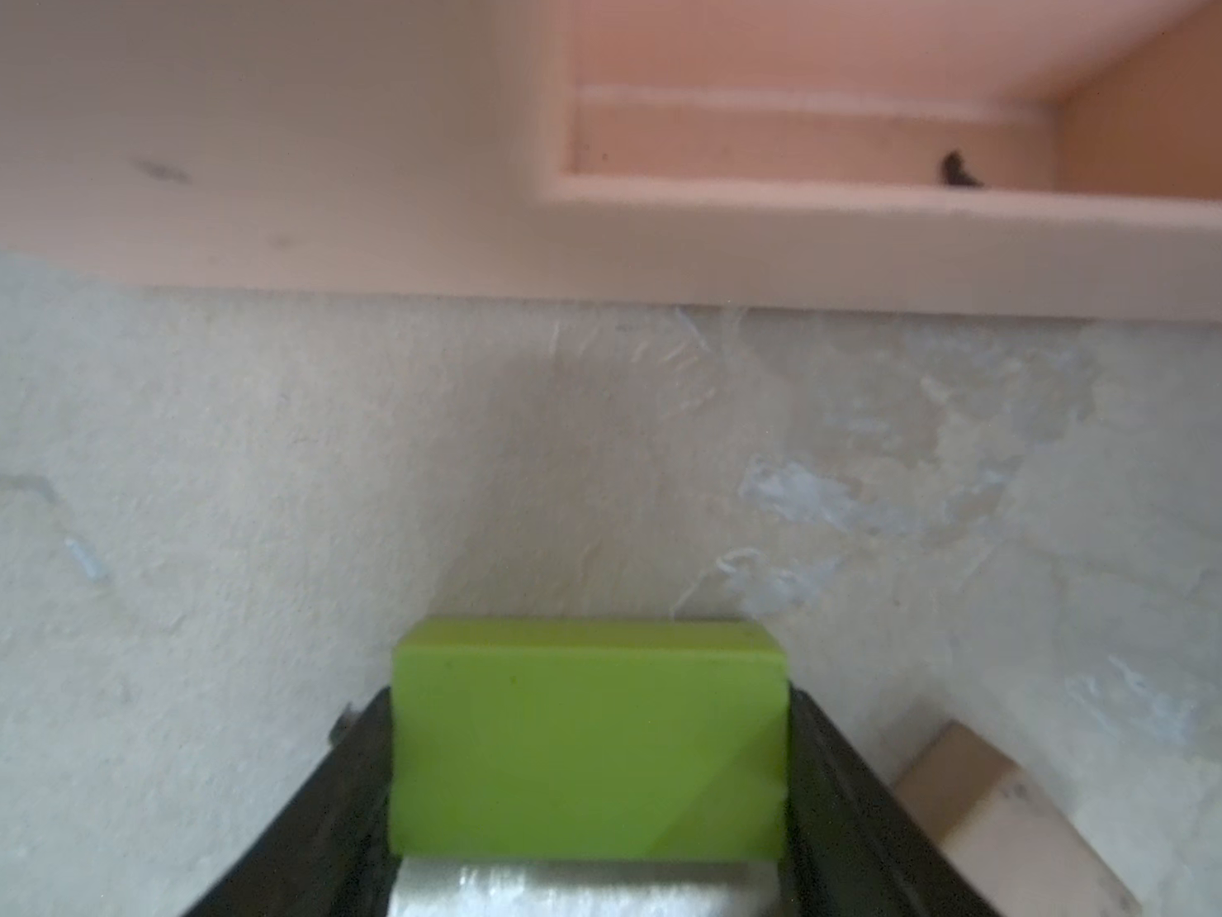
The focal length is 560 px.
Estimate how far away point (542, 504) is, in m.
0.100
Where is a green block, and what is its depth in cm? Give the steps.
Pixel: (588, 739)
Opposite edges: (393, 738), (786, 742)
Size in pixels = √((786 - 393)² + (742 - 738)²) = 393 px
Real size ≈ 5.9 cm
Distance = focal length · real size / size in pixels = 560 · 5.9 / 393 = 8.4 cm
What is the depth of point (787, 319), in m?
0.103
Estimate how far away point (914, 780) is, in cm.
9.9
